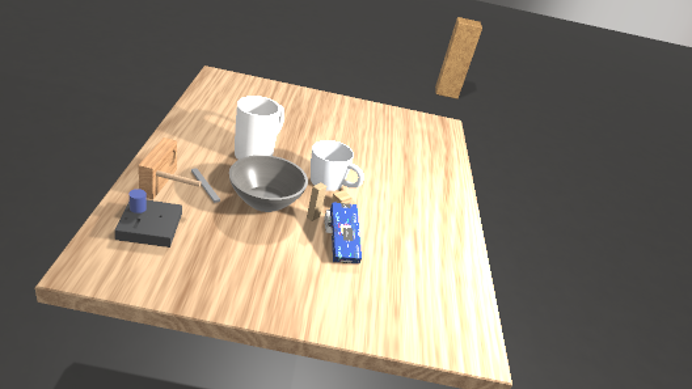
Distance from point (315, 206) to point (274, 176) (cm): 10.9
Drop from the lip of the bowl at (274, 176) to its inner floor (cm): 4.3
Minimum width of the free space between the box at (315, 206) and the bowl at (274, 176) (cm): 1.3
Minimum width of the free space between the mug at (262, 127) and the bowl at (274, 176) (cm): 4.3
